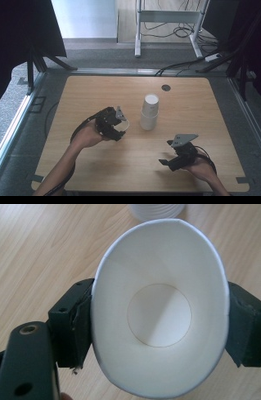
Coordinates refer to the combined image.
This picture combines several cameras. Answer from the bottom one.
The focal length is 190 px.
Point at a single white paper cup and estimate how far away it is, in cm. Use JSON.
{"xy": [160, 321], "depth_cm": 14.4}
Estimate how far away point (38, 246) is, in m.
0.259
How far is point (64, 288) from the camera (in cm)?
23.7
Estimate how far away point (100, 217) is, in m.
0.248
